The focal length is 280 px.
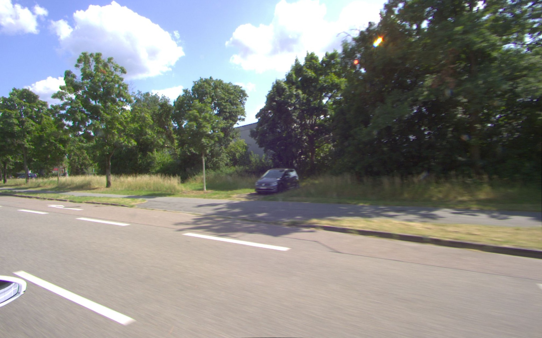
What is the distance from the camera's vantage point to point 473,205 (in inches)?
427

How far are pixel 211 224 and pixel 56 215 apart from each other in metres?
7.04

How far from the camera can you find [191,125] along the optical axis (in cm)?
1920

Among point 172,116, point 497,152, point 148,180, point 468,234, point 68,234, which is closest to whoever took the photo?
point 468,234

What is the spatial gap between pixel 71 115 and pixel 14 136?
725 inches

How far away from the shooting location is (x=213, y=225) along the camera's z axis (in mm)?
8727

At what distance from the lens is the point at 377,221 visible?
8.27 m

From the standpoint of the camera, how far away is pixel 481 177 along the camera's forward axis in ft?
51.3

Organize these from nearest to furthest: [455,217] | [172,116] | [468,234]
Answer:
[468,234] → [455,217] → [172,116]

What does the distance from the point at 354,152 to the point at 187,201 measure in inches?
414

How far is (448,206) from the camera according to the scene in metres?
10.6

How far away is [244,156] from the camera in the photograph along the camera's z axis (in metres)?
42.5

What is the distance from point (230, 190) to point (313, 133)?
11.5 m

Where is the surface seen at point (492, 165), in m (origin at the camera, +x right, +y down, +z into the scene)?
(11.94, -0.47, 14.99)

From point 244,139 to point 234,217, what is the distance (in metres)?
38.8

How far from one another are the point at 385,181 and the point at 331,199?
2.93 meters

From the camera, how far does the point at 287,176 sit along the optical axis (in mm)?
18231

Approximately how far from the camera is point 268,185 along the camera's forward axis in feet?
56.8

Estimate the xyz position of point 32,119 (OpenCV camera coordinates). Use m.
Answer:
(-32.16, -7.17, 37.33)

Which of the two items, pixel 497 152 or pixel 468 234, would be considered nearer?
pixel 468 234

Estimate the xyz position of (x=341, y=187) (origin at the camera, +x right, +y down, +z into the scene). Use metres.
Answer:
(4.08, 0.73, 16.04)

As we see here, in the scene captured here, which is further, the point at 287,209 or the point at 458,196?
the point at 458,196

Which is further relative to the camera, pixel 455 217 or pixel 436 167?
pixel 436 167
